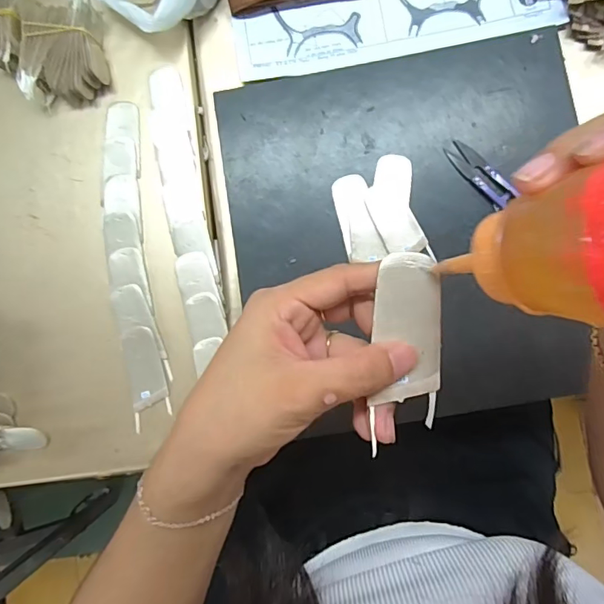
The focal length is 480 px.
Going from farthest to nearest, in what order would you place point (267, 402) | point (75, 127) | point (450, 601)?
1. point (75, 127)
2. point (450, 601)
3. point (267, 402)

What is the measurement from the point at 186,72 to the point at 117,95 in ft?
0.217

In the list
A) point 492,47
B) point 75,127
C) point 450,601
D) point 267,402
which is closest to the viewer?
point 267,402

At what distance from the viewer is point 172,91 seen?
16.91 inches

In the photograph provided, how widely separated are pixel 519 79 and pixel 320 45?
0.177 m

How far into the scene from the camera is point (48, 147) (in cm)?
43.0

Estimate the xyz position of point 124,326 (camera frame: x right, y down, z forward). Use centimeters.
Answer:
(-15.3, 2.0, 41.9)

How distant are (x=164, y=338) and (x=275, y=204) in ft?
0.493

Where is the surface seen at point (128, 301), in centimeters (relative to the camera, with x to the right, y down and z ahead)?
(-15.0, -0.1, 41.9)

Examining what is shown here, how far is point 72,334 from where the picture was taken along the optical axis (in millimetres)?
426

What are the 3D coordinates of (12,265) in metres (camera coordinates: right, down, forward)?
(-0.261, -0.034, 0.435)

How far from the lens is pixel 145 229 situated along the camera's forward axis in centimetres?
42.3

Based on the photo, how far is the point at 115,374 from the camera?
43.2cm

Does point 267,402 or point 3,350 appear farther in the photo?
point 3,350

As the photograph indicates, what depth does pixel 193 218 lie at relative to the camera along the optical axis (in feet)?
1.387

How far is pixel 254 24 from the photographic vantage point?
1.391 feet

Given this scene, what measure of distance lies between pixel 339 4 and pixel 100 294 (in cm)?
33.9

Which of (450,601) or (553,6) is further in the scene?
(553,6)

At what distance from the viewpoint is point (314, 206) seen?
0.397 meters

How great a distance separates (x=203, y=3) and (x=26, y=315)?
31.9cm

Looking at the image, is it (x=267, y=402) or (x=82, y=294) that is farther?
(x=82, y=294)

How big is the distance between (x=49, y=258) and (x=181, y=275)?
12.4cm

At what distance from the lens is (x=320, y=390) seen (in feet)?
0.671
